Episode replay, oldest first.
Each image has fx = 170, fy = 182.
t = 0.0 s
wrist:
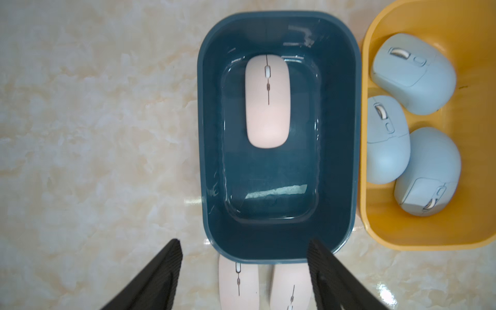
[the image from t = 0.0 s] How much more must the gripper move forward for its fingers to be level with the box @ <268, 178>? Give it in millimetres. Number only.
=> 141
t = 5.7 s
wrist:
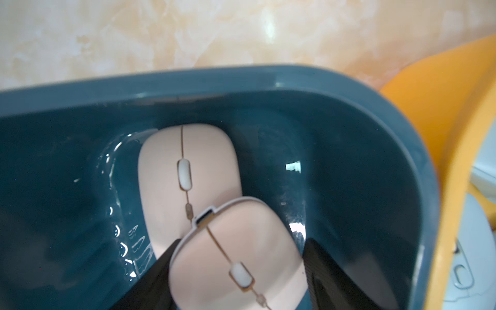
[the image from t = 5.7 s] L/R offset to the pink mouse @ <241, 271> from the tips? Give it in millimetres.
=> left: 2
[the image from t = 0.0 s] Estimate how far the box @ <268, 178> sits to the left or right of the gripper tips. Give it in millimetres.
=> right: 32
